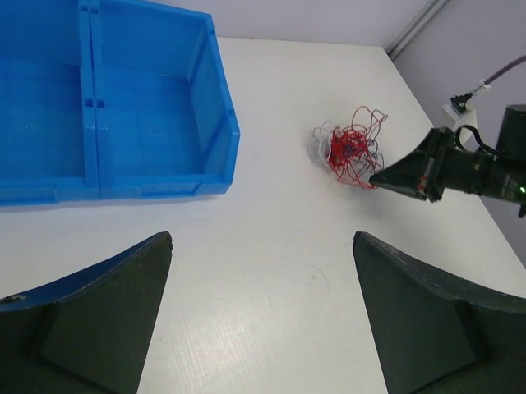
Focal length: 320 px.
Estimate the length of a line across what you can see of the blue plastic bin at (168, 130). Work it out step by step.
Physical size ≈ 14.8 cm
Edges: (95, 100), (228, 93)
Size in pixels = √((228 - 95)² + (100 - 93)²) = 133 px
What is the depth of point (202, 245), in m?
0.414
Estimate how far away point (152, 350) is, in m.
0.343
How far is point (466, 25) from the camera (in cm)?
71.7
